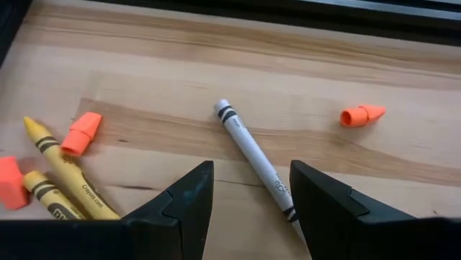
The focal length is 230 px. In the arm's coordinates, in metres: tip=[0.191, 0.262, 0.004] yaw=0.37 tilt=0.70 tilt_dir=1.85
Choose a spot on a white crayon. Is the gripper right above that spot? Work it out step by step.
White crayon: pixel (256, 159)
Where the gripper would land: (249, 177)
Gap right in the picture ≈ 0.004 m
Gap up in the picture ≈ 0.008 m
Picture right, in the arm's axes = (cos(yaw), sin(yaw)) = (cos(0.37), sin(0.37)) = (0.932, 0.362)
Picture up, in the arm's axes = (-sin(yaw), cos(yaw)) = (-0.362, 0.932)
Move = gap right × picture right + gap up × picture up = 0.004 × (0.932, 0.362) + 0.008 × (-0.362, 0.932) = (0.001, 0.009) m
Target = tip + move = (0.191, 0.262) + (0.001, 0.009) = (0.192, 0.271) m
Length of the move = √(0.001² + 0.009²) = 0.009 m
Lined up (within 0.02 m)? 0.009 < 0.02, so yes
